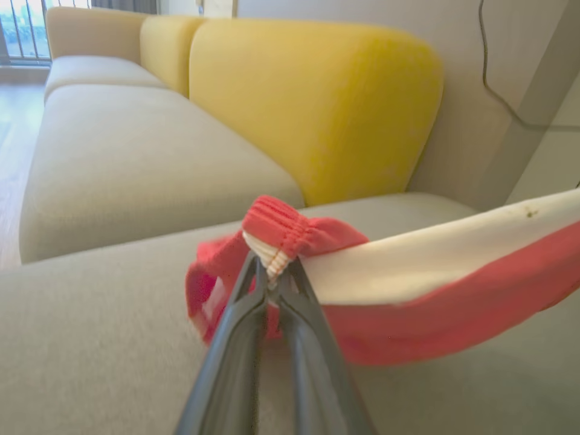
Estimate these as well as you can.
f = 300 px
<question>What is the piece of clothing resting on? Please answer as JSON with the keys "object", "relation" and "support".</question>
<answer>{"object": "piece of clothing", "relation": "on", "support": "sofa seat"}</answer>
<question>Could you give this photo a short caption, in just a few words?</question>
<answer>Gripper holding fabric in a living room</answer>
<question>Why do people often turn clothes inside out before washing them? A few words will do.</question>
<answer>To protect colours and prints</answer>
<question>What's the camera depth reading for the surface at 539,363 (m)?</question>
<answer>0.304 metres</answer>
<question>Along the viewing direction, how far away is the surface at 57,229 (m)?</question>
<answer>0.446 metres</answer>
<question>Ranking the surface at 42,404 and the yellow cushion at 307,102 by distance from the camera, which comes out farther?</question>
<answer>The yellow cushion at 307,102</answer>
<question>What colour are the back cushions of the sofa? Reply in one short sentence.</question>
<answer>The back cushions are yellow.</answer>
